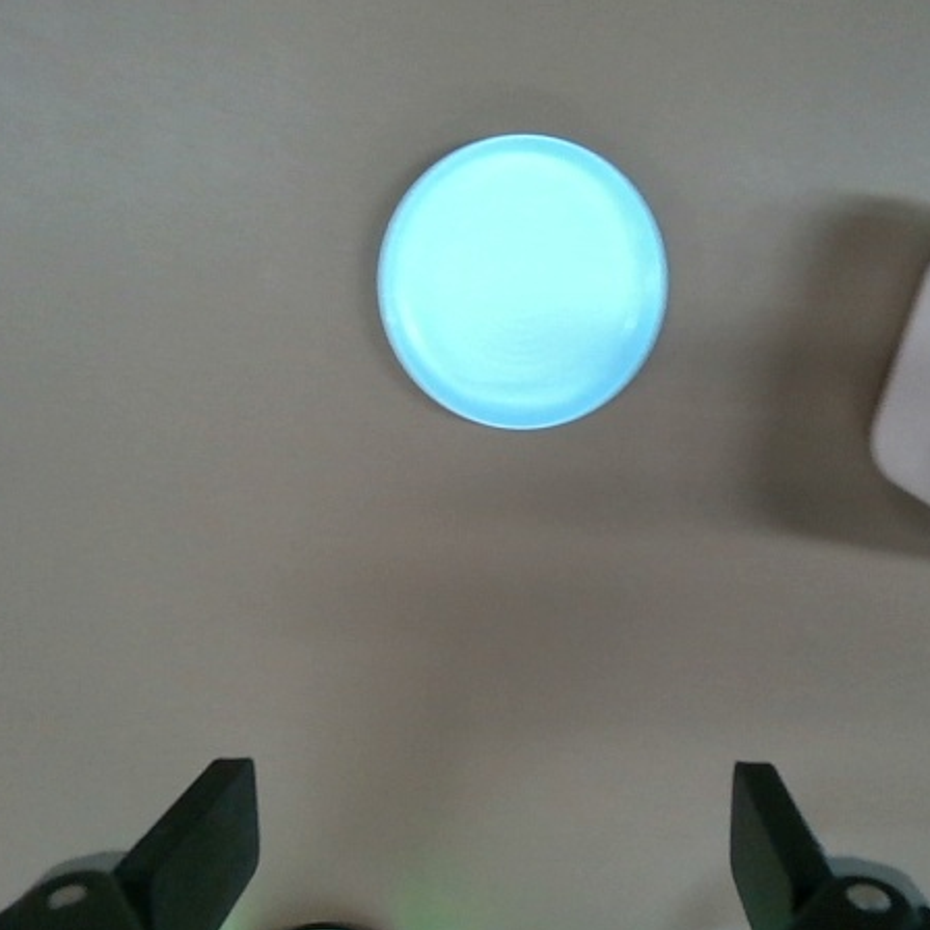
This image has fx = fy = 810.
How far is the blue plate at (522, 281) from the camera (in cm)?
50.9
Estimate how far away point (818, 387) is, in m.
0.598
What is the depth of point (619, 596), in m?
0.624
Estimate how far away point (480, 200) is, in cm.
51.0
